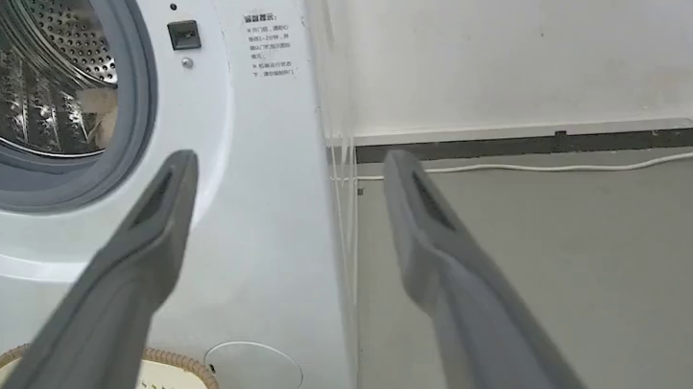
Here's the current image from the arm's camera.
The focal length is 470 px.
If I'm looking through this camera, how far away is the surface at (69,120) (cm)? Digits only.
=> 53.2
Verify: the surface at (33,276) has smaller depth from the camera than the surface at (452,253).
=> nope
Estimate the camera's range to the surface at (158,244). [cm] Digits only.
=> 7.9
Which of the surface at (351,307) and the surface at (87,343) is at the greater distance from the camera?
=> surface at (351,307)
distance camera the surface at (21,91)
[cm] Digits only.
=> 49.7
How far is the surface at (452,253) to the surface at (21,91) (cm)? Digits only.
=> 59.1
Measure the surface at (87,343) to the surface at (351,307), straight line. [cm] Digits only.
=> 48.8
